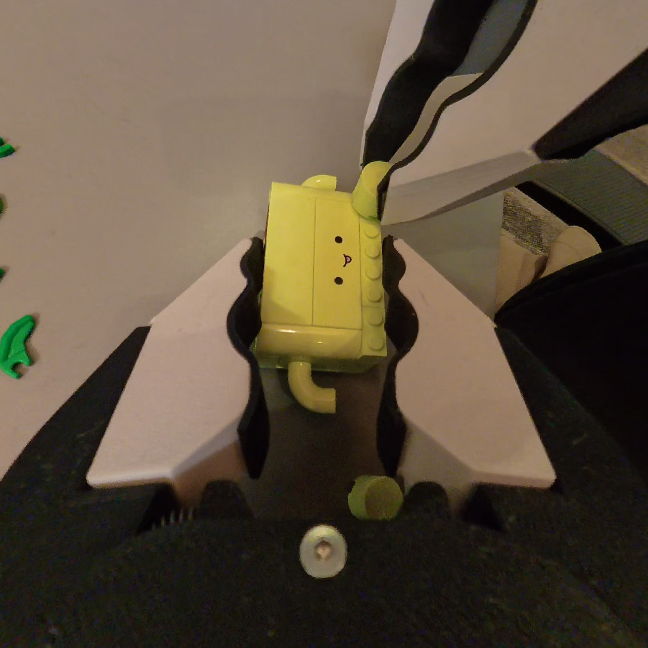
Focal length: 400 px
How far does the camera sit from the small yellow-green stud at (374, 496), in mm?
Close to 145 mm.

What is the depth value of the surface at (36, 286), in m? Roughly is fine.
The camera is 0.13 m from the surface at (36, 286).

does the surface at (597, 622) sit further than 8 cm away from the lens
No

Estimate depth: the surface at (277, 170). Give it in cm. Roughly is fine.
It's 18 cm away.

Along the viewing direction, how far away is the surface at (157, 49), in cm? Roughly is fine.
Roughly 17 cm.

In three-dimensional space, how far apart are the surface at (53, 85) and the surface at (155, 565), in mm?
I get 181 mm.

